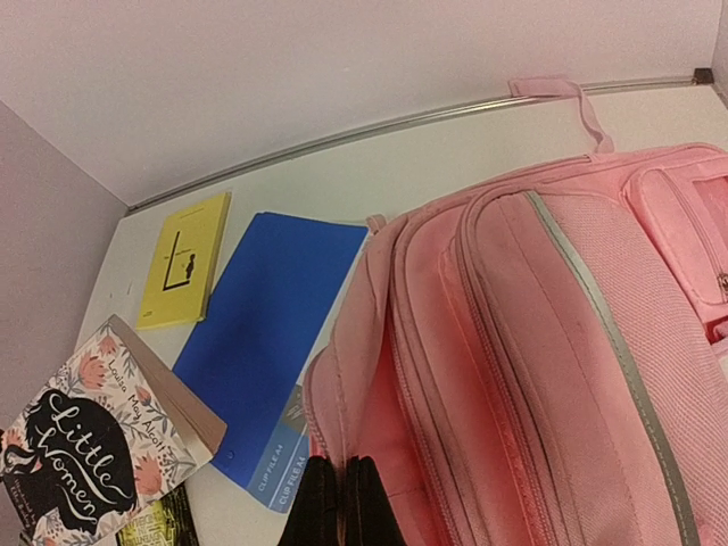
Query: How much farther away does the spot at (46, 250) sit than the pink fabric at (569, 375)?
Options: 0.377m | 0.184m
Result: 0.377m
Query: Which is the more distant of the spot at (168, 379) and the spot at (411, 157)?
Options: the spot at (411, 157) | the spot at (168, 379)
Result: the spot at (411, 157)
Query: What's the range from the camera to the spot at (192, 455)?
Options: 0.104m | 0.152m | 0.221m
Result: 0.221m
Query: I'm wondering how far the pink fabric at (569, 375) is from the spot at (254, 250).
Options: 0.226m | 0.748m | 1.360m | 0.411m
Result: 0.411m
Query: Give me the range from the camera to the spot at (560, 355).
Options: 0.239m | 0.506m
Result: 0.239m
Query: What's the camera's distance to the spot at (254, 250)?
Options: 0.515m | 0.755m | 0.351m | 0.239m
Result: 0.515m
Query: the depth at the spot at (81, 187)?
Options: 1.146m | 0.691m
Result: 0.691m
